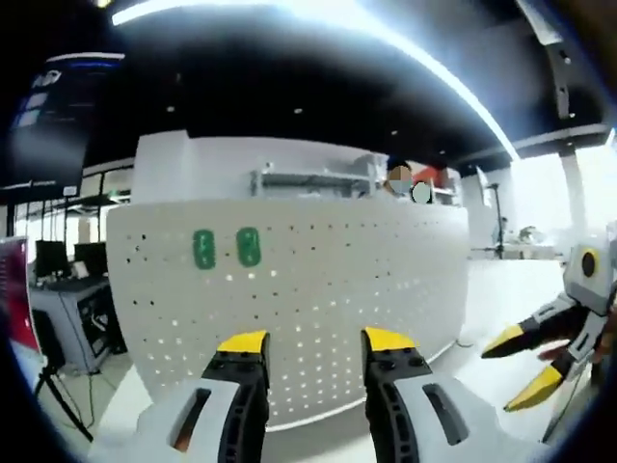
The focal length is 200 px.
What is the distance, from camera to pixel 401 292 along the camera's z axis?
0.318m

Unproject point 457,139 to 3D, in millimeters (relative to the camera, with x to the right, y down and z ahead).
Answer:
(2790, -1857, 2889)

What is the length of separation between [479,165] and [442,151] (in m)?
1.837

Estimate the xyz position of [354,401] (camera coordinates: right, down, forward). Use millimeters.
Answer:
(78, 308, 284)

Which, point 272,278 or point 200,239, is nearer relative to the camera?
point 200,239

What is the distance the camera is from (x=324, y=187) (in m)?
2.914

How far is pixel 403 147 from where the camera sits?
323.4 cm

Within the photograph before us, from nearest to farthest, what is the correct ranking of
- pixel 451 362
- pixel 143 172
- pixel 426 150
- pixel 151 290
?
pixel 151 290 → pixel 451 362 → pixel 143 172 → pixel 426 150

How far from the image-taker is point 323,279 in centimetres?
26.1

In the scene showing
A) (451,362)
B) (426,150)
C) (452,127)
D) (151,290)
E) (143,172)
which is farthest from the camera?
(426,150)

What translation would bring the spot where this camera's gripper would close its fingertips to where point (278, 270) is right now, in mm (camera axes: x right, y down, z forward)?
(-38, -10, 114)

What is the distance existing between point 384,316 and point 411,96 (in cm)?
289.2

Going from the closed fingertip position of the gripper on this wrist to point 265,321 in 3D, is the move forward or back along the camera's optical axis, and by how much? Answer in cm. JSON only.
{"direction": "forward", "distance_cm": 10.6}

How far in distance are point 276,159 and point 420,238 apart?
8.950ft

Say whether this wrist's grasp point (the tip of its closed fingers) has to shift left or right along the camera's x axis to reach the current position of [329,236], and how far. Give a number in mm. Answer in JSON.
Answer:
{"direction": "right", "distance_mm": 24}

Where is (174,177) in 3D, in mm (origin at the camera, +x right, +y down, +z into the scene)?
(-1770, -740, 2112)

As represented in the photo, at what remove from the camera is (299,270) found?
24.8cm

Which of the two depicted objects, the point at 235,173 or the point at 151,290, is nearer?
the point at 151,290

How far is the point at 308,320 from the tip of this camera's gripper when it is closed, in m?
0.141

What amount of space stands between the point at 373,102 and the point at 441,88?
40.19 inches

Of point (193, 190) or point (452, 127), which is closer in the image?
point (193, 190)

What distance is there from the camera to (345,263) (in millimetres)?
274

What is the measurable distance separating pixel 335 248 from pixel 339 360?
0.570ft

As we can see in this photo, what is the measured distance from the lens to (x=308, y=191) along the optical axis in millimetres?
2832

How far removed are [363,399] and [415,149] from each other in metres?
4.025

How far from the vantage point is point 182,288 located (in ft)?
0.635

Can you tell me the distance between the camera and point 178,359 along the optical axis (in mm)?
183
